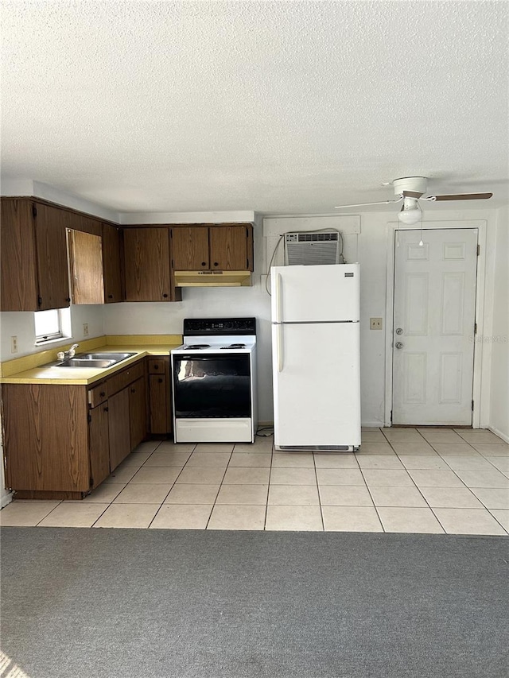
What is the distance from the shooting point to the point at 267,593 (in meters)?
2.38

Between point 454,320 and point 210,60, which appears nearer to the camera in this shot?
point 210,60

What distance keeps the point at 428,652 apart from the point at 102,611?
1412 millimetres

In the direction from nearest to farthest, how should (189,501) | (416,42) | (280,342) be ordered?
(416,42), (189,501), (280,342)

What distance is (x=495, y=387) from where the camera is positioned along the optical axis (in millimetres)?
4766

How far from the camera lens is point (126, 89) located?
5.66 feet

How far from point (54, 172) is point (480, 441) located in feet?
13.5

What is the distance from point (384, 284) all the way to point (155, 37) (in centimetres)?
383

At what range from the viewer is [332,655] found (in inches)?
77.6

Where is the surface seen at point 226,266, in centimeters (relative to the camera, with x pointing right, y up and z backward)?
(-27, 68, -468)

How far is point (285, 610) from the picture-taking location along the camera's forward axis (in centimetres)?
225

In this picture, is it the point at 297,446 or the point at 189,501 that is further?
the point at 297,446

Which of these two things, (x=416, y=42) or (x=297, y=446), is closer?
(x=416, y=42)

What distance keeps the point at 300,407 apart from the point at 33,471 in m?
2.12

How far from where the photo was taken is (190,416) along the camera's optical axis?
4.53 meters

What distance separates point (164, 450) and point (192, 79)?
342cm

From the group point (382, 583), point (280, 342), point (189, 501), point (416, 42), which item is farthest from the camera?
point (280, 342)

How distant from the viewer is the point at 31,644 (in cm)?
207

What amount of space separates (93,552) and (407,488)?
2.14 meters

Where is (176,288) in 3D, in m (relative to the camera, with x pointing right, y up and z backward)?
(-0.77, 0.49, -4.90)

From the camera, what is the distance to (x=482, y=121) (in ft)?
6.98

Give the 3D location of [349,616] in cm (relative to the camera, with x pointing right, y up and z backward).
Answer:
(42, -123, -221)

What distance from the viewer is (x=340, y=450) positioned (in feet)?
14.2
